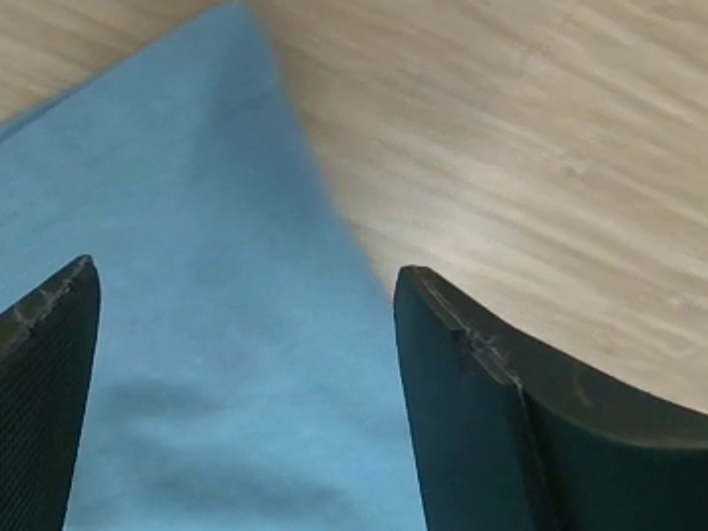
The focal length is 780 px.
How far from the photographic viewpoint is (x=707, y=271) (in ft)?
0.75

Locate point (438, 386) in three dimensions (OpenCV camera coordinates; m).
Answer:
(0.012, 0.018, 0.120)

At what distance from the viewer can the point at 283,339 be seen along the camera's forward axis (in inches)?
8.29

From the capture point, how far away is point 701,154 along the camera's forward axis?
215 mm

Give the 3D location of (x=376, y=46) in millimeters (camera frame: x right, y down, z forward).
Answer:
(6, -53, 188)

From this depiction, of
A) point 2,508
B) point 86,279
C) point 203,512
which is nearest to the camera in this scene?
point 2,508

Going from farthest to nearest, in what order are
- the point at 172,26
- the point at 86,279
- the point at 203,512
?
the point at 203,512, the point at 172,26, the point at 86,279

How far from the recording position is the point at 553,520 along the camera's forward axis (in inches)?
3.10

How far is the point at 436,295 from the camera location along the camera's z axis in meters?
0.13

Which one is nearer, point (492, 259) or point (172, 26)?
point (172, 26)

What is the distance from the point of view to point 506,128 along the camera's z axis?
0.662 feet

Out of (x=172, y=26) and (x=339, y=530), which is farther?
(x=339, y=530)

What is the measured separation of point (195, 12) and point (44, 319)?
9.5cm

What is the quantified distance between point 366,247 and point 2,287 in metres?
0.09

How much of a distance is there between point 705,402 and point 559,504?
18.7cm

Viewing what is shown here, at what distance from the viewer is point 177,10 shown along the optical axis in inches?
6.92

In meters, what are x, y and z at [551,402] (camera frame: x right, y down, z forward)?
(0.020, 0.014, 0.086)

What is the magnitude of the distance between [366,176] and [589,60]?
6.3cm

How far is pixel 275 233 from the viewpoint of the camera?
20.0 centimetres

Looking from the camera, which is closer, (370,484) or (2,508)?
(2,508)

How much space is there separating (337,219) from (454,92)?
0.143 ft

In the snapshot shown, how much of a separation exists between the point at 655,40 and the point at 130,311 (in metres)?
0.15

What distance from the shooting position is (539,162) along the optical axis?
0.21 m
